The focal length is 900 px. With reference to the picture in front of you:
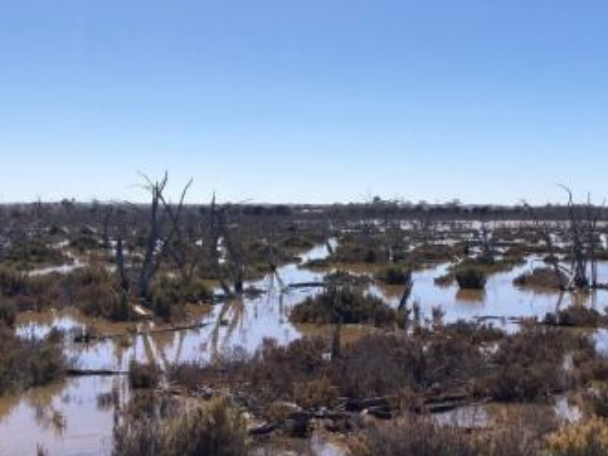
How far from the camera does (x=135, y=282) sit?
29.4 metres

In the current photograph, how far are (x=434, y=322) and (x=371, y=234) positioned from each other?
126 feet

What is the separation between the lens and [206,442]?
331 inches

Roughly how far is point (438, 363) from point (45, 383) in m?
6.91

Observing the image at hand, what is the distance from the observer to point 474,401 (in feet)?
45.8

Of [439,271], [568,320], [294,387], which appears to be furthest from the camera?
[439,271]

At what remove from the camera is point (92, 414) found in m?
13.8

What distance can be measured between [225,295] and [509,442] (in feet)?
74.1

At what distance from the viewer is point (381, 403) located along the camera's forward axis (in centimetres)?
1326

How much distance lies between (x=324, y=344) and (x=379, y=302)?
6850mm

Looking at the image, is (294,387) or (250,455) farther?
(294,387)

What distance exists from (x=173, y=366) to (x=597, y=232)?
58.6 m

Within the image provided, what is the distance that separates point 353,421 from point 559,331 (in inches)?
366

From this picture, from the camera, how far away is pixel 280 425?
40.0 ft

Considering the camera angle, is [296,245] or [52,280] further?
[296,245]

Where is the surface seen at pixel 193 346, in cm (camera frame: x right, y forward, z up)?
(-254, 2074, -275)

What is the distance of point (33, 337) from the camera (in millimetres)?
18295

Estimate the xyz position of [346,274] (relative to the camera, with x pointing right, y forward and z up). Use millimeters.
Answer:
(1601, 33683, -1775)

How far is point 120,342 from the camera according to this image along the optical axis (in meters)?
20.6

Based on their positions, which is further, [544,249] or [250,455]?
[544,249]

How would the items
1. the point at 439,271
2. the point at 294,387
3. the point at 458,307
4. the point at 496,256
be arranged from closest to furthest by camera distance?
the point at 294,387, the point at 458,307, the point at 439,271, the point at 496,256

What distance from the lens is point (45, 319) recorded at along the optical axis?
2431 centimetres

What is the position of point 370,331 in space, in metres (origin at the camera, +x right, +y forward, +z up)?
(1.52, 20.40, -2.38)
